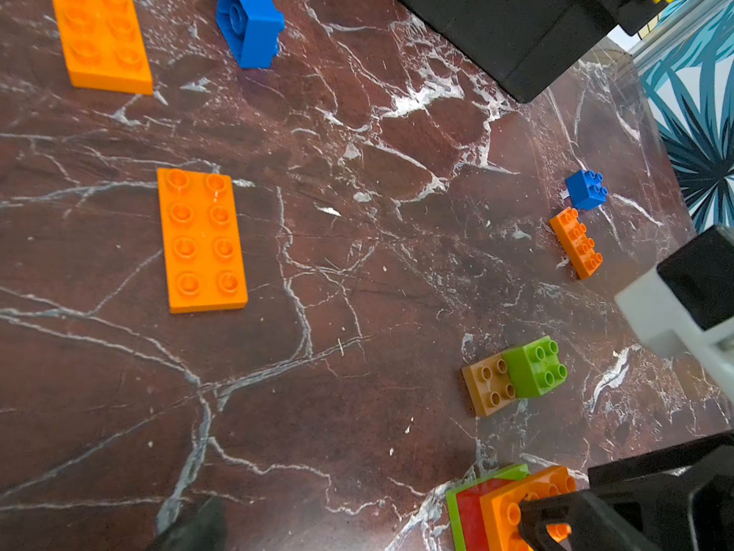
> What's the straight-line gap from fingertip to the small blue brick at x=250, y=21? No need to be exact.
approx 23 cm
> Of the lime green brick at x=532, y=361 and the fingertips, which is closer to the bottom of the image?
The fingertips are closer to the bottom edge than the lime green brick at x=532, y=361.
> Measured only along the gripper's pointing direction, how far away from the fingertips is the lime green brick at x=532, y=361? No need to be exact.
About 13 cm along the axis.
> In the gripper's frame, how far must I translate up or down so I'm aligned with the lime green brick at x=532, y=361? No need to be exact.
Shift 5 cm down.
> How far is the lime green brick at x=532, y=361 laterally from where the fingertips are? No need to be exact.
My estimate is 9 cm to the right.
